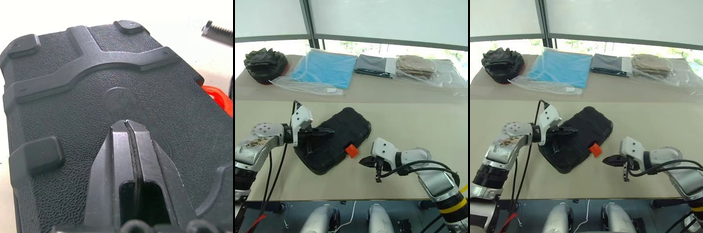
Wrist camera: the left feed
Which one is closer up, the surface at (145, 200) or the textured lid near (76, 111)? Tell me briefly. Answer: The surface at (145, 200), I think.
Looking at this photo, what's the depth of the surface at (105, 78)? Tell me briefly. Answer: Looks like 143 mm.
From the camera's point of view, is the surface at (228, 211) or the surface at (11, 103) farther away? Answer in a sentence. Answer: I think the surface at (11, 103).
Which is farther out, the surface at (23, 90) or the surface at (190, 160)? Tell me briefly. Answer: The surface at (23, 90), I'd say.
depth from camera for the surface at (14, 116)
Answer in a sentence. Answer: It's about 123 mm away.
